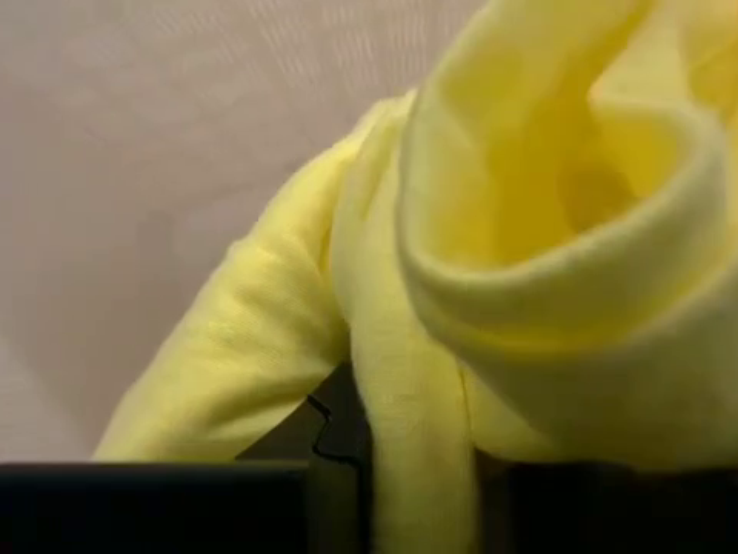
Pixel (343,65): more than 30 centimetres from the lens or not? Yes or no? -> no
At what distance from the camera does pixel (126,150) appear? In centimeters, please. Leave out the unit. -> 25.1
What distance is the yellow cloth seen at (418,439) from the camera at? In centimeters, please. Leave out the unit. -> 7.0
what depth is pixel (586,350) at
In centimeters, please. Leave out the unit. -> 6.1
